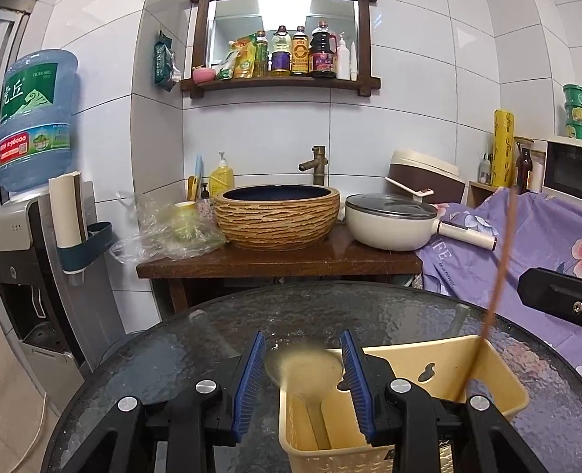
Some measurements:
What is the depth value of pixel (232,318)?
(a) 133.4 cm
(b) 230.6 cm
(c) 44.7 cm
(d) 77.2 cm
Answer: (c) 44.7 cm
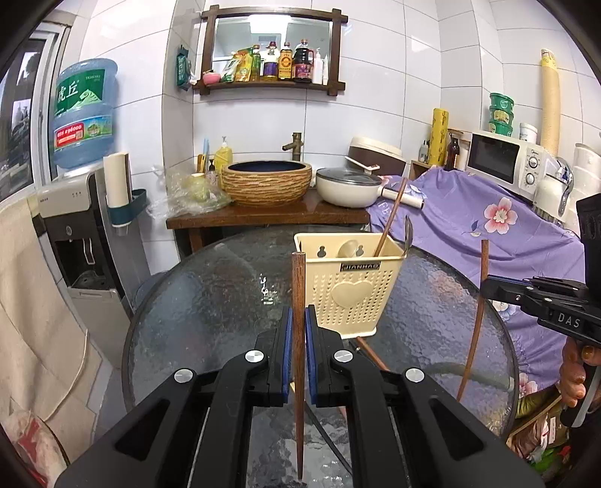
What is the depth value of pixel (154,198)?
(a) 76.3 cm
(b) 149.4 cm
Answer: (a) 76.3 cm
